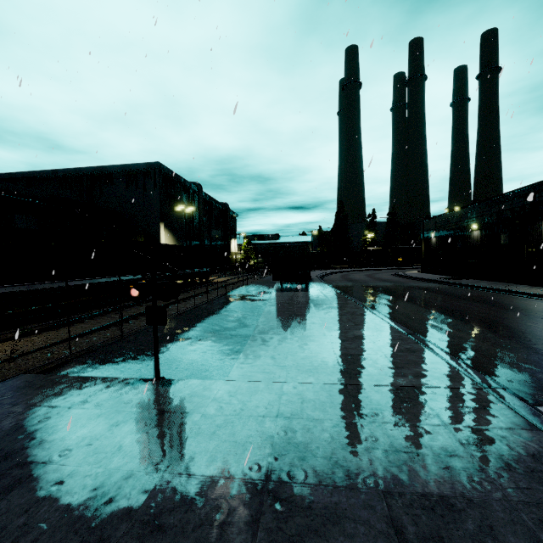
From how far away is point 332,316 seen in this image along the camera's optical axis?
1184 cm

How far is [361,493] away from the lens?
2896 mm

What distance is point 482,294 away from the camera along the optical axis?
18922 mm

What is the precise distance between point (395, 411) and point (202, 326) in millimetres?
8620

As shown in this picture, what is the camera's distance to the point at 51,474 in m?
3.26

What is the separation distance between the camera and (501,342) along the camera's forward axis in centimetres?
856

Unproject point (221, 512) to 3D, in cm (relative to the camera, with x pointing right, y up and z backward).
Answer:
(-51, -241, -272)

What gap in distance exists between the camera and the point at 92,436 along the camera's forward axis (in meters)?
3.96

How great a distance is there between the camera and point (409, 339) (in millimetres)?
8180

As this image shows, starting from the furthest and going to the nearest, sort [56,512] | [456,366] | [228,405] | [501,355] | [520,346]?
[520,346] → [501,355] → [456,366] → [228,405] → [56,512]

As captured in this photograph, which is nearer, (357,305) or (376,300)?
(357,305)

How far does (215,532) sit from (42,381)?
18.3 ft

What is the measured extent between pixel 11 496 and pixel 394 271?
58038 millimetres

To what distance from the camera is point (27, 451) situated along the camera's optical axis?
367 centimetres

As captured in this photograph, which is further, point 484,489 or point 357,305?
point 357,305

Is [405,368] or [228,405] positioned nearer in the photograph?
[228,405]

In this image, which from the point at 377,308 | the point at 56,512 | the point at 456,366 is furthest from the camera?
the point at 377,308

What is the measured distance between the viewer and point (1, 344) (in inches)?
332

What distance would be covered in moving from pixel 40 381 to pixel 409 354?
28.3 feet

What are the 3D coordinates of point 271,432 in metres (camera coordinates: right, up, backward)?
(0.01, -2.34, -3.96)

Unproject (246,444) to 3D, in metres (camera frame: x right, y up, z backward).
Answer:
(-0.34, -2.36, -3.72)

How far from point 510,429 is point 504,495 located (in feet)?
4.75

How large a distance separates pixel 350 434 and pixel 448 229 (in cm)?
3756
